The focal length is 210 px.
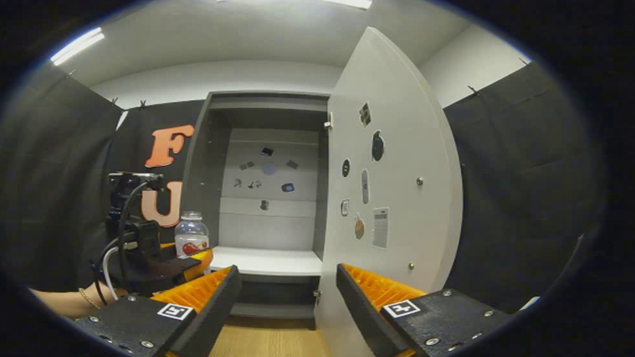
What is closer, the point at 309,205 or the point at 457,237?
the point at 457,237

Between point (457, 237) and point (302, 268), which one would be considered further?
point (302, 268)

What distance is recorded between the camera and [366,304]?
0.281ft

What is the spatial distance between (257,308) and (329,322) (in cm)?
30.3

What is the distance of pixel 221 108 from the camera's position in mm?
591

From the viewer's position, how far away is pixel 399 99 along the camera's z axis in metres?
0.21

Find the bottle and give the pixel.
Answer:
(191, 232)

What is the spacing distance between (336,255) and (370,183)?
0.678 feet

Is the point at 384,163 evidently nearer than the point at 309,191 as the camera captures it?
Yes

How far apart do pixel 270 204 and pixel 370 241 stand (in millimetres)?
623

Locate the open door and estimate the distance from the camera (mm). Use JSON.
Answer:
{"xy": [393, 209], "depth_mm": 216}

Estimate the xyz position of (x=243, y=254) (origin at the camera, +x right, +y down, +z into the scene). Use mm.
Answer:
(-256, 308, 648)

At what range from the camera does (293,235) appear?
2.653ft

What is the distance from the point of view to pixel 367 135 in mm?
308

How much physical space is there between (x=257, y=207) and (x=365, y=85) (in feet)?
2.21

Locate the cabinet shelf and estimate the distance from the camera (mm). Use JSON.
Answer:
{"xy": [268, 261], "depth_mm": 598}

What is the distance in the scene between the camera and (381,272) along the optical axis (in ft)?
0.69

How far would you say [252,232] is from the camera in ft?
2.57

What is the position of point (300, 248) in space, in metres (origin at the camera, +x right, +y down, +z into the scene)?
(-0.063, 0.327, 0.804)

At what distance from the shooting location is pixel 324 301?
0.43 meters
